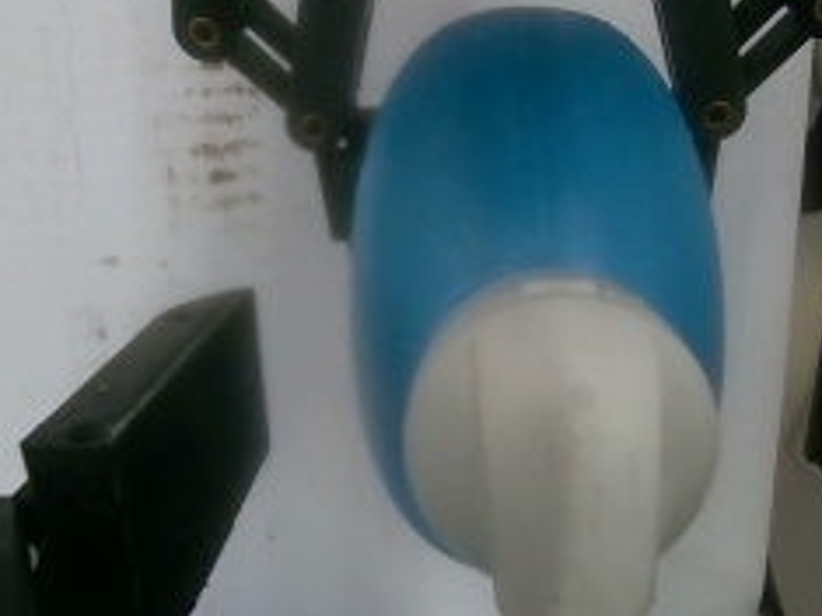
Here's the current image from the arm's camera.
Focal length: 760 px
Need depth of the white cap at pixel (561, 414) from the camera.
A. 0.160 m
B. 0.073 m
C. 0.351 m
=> B.
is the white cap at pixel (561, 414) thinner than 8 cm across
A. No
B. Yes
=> B.
